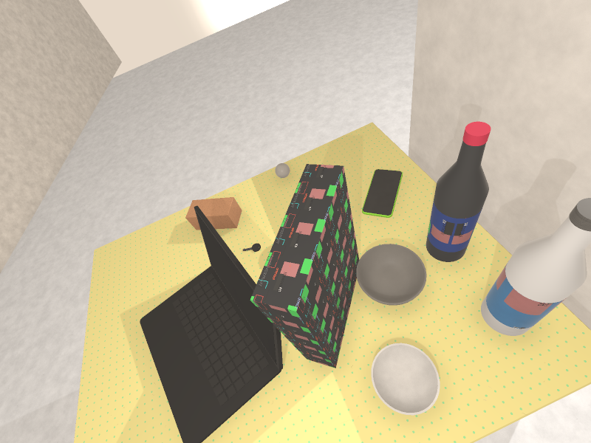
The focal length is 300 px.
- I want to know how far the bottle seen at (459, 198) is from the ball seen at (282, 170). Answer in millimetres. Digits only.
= 492
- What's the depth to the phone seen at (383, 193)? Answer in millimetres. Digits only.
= 742
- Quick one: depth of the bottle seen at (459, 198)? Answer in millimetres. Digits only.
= 463
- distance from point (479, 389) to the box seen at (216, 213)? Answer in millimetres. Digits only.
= 648
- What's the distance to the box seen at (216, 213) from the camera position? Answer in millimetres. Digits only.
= 774
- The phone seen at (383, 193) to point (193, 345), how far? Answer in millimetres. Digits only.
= 554
